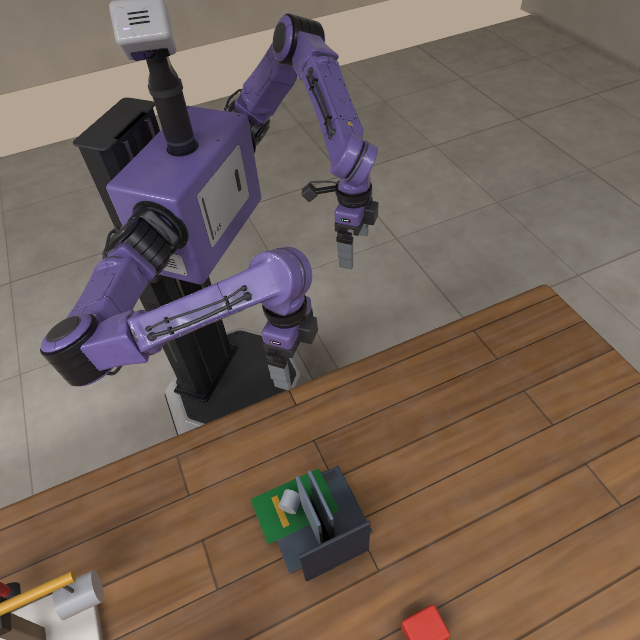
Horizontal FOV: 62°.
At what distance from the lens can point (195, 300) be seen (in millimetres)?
759

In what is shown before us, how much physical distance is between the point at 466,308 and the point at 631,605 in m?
1.569

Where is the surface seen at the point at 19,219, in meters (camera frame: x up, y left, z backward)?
(0.547, 1.636, -2.900)

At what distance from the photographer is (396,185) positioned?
2.913 m

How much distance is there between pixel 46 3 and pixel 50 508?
380.1 cm

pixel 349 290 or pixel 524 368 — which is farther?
pixel 349 290

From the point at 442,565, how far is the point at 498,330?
0.540 metres

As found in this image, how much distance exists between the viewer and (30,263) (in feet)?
8.751

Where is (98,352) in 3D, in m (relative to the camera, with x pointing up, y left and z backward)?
(-0.048, 0.326, -0.783)

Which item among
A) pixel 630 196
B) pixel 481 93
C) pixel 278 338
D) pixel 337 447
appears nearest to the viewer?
pixel 278 338

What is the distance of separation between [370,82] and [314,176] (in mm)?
1121

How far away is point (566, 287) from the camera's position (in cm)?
237.5

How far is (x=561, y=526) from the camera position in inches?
36.75

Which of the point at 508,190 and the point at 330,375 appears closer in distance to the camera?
the point at 330,375

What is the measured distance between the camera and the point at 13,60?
3711mm

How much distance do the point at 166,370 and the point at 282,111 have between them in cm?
206.3

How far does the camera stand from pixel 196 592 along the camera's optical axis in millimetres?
897

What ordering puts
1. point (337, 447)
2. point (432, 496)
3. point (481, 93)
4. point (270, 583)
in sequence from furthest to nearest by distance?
1. point (481, 93)
2. point (337, 447)
3. point (432, 496)
4. point (270, 583)

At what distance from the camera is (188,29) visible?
4.045 m

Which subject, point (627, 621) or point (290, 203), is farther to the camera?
point (290, 203)

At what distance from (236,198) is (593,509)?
38.53 inches

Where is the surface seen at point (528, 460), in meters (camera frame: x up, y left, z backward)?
(-0.267, -0.397, -1.014)

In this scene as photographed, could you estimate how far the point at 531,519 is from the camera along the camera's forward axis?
3.096ft
